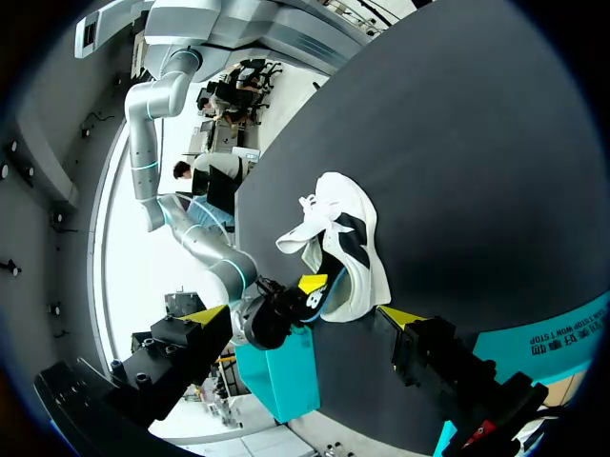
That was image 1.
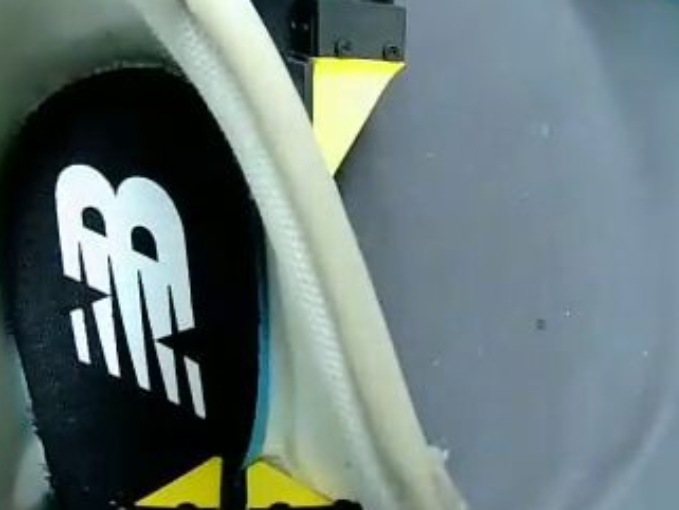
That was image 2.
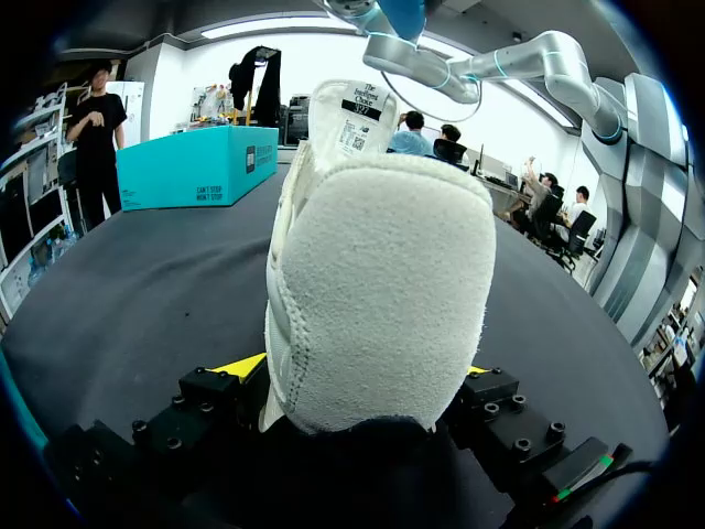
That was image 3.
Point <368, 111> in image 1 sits 360 mm from the camera.
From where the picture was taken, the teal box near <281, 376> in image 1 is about 415 mm away.
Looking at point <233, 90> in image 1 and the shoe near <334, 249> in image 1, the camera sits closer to the shoe near <334, 249> in image 1.
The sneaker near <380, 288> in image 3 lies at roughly 46 mm from the camera.
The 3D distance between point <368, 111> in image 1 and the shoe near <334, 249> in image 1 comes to 306 mm.
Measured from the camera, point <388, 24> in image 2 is 87 mm away.
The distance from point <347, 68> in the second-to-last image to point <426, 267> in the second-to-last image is 68 mm.
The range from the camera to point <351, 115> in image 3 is 142 mm.
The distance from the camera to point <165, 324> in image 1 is 63 mm.
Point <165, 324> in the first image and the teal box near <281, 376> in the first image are 479 mm apart.
